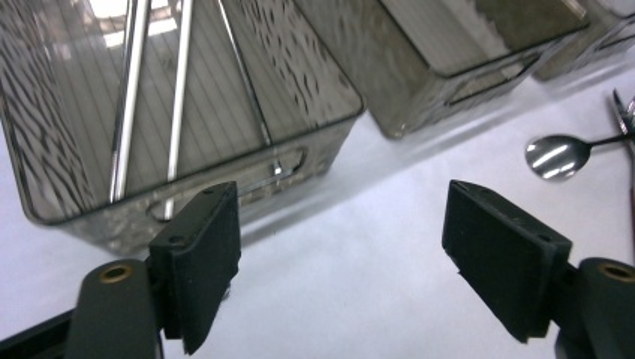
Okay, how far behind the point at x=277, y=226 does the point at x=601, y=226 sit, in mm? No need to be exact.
45 millimetres

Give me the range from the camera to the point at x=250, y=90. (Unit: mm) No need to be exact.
249 millimetres

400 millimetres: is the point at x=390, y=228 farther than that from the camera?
no

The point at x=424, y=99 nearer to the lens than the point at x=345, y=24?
yes

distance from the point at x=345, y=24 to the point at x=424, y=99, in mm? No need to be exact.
89 millimetres

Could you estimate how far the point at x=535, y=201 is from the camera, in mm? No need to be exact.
259 millimetres

